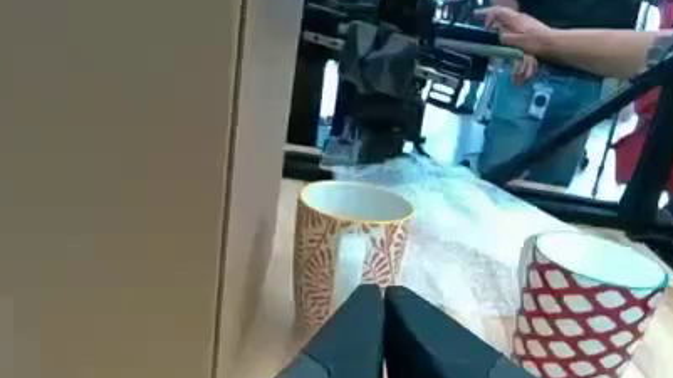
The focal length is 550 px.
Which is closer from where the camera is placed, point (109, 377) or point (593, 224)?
point (109, 377)

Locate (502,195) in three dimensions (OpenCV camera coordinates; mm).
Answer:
(215, 9, 703)

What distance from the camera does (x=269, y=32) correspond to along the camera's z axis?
0.244m

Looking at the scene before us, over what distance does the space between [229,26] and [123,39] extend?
0.039m

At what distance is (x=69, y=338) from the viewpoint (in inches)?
9.41

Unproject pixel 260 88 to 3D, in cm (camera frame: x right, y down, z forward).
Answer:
(-3.4, -4.5, 24.8)

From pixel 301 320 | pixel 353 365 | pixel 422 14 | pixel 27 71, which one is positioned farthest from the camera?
pixel 422 14

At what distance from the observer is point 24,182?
0.217m

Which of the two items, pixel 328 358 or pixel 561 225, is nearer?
pixel 328 358

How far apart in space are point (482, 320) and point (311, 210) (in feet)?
0.546

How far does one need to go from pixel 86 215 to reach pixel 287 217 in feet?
1.085

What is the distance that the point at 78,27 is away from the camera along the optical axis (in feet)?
0.649

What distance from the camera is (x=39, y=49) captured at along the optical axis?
0.201 m

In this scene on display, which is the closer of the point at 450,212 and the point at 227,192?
the point at 227,192

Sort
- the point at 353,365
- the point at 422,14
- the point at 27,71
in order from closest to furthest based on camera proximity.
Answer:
the point at 353,365 < the point at 27,71 < the point at 422,14

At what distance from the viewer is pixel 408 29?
55.4 centimetres

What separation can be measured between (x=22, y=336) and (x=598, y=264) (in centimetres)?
31.6

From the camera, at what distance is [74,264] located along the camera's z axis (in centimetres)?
22.8

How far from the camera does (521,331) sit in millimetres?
342

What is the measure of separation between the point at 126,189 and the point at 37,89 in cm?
4.8

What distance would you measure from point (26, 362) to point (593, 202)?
2.301ft

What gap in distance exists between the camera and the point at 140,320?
234 mm

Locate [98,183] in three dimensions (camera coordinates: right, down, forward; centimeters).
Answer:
(-9.4, -0.2, 21.6)
